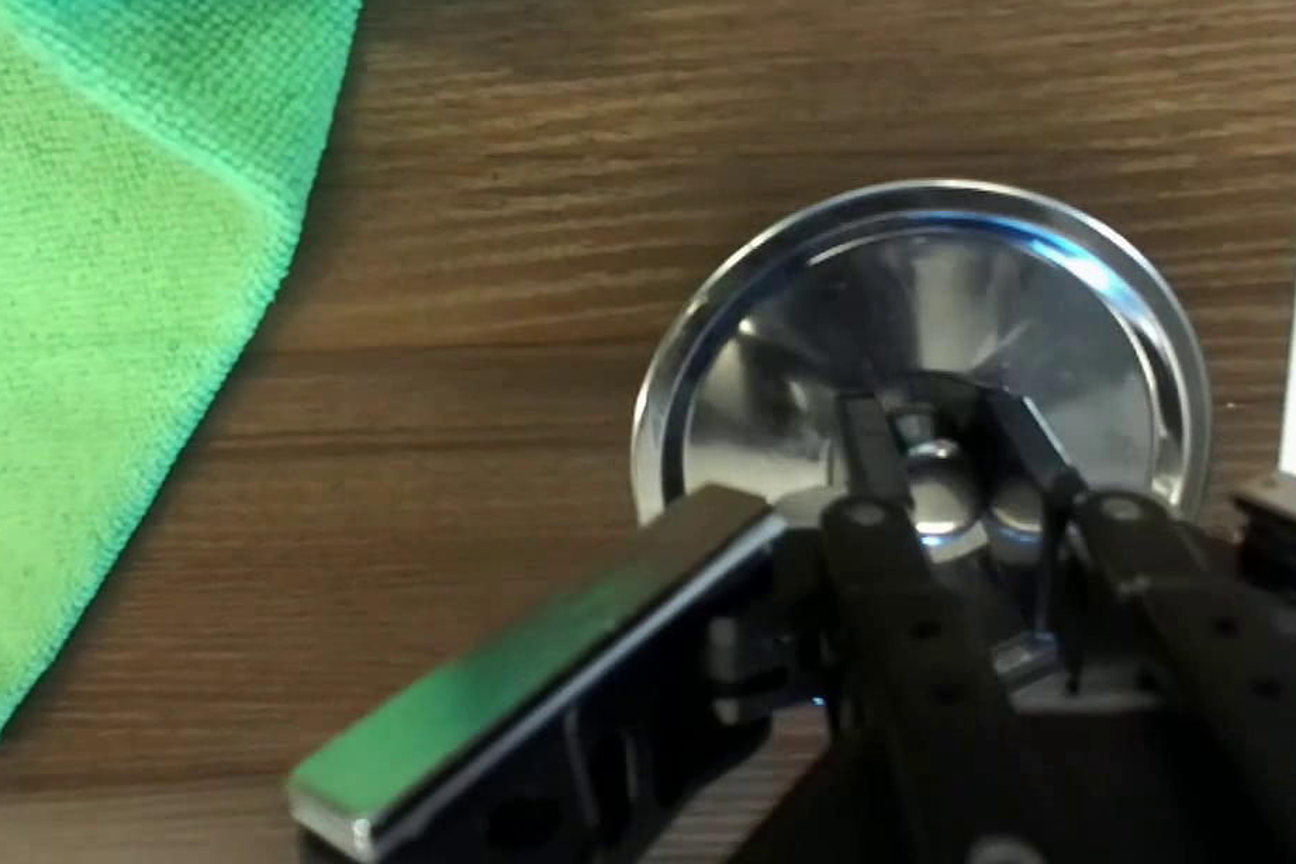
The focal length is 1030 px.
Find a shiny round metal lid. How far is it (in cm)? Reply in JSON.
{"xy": [957, 277], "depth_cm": 18.8}
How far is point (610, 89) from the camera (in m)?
0.19
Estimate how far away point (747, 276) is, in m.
0.19
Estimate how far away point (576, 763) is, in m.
0.09
